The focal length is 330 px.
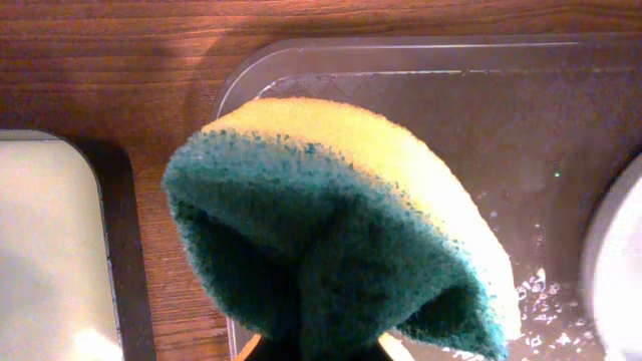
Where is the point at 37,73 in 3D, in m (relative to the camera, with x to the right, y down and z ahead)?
(-0.147, -0.055, 0.165)

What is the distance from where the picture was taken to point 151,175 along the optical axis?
7.02 inches

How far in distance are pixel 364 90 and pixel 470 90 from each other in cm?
5.8

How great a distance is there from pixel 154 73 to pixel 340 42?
0.097m

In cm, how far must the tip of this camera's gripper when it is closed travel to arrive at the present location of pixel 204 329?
13.8

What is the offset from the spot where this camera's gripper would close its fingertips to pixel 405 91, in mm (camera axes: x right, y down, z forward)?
(45, -82, 79)

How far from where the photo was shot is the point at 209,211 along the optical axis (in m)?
0.071

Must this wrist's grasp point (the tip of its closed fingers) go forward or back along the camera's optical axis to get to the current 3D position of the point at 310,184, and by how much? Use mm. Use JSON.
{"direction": "back", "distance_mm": 33}

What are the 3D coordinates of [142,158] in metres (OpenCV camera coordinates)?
(-0.098, -0.012, 0.176)

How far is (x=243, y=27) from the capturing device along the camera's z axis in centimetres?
16.5

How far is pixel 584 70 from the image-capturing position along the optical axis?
175mm

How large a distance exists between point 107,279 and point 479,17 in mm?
251

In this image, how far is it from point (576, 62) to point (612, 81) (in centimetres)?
2.4

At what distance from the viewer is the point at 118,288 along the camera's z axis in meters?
0.157

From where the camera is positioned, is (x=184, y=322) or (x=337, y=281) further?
(x=184, y=322)

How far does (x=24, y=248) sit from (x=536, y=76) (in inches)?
11.75

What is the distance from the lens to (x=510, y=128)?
180 millimetres

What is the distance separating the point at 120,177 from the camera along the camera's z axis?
0.538ft

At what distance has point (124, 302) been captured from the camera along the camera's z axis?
0.163 meters

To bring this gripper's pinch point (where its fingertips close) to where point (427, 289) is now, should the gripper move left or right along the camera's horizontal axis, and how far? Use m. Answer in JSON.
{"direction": "right", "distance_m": 0.022}

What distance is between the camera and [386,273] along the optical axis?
0.064m

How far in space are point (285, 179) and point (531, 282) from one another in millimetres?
203

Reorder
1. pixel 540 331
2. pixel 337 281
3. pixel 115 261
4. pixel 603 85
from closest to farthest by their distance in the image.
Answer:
pixel 337 281 < pixel 115 261 < pixel 603 85 < pixel 540 331

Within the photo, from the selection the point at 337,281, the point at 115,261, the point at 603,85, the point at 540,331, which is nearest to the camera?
the point at 337,281

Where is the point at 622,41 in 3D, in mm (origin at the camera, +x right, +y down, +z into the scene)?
(160, -75, 173)

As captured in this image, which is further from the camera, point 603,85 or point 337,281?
point 603,85

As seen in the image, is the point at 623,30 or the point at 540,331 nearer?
the point at 623,30
